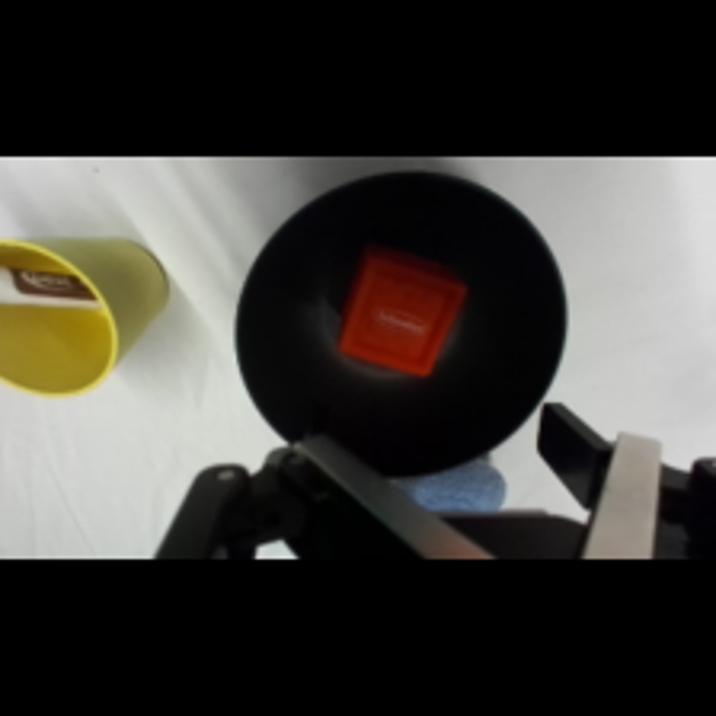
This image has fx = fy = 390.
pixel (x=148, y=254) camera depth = 24.8 cm
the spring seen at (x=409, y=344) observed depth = not found
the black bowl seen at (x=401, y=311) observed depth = 22.1 cm
